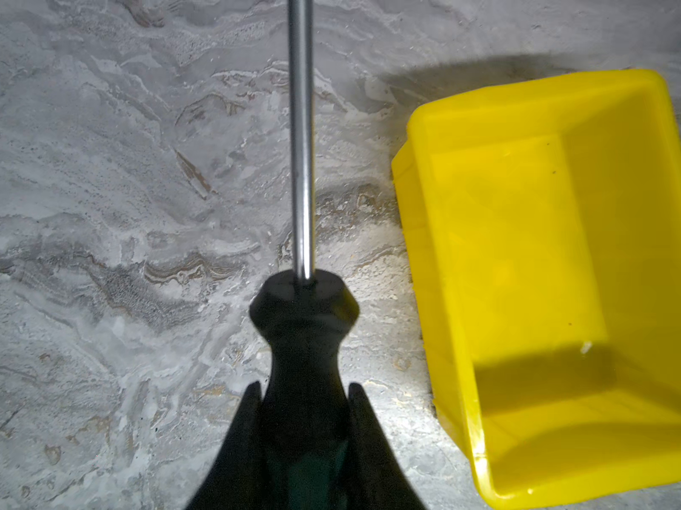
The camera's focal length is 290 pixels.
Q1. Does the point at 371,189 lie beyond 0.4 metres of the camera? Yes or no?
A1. No.

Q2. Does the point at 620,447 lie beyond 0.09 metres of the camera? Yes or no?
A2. Yes.

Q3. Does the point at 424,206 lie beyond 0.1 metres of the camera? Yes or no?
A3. Yes.

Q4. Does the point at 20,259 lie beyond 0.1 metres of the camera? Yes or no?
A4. Yes.

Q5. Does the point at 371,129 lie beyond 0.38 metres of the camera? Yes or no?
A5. No.

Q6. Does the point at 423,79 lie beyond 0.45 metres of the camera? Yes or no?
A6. No.

